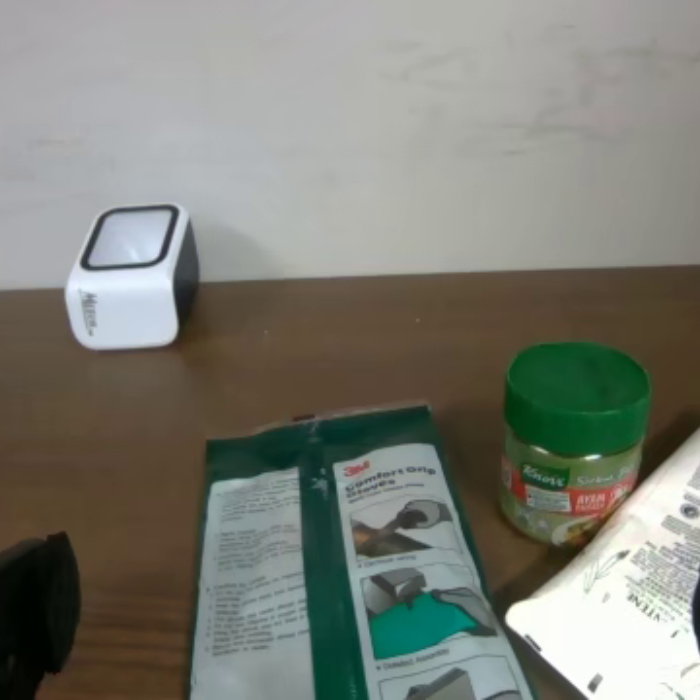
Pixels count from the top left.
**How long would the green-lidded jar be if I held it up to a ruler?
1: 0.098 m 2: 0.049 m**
1

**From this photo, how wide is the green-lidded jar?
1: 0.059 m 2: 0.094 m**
1

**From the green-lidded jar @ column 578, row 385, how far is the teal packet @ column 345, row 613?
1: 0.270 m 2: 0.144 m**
2

